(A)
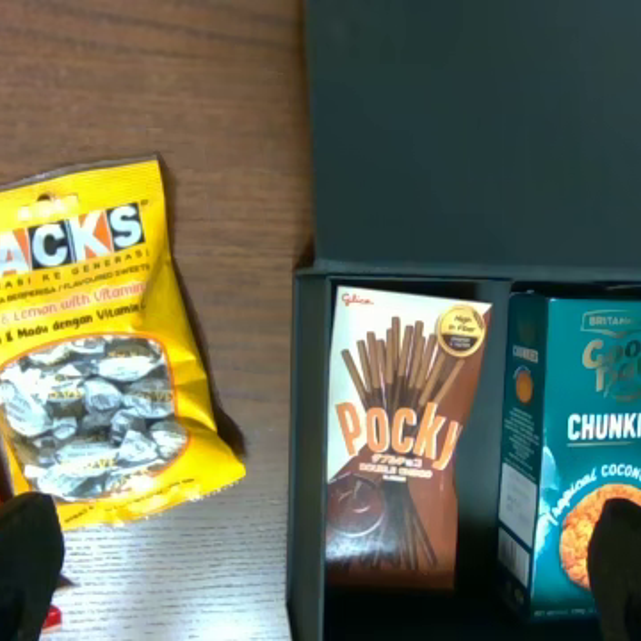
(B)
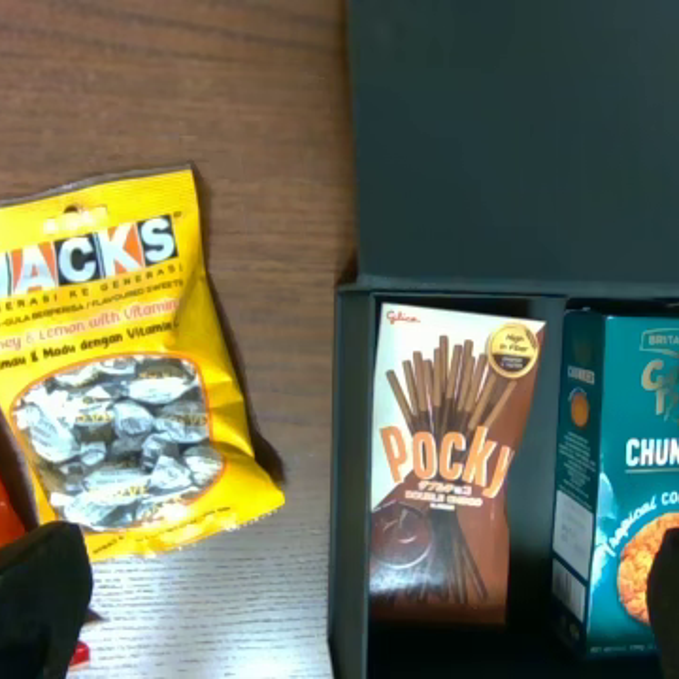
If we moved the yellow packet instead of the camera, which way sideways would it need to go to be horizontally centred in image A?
right

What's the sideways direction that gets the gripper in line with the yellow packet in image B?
left

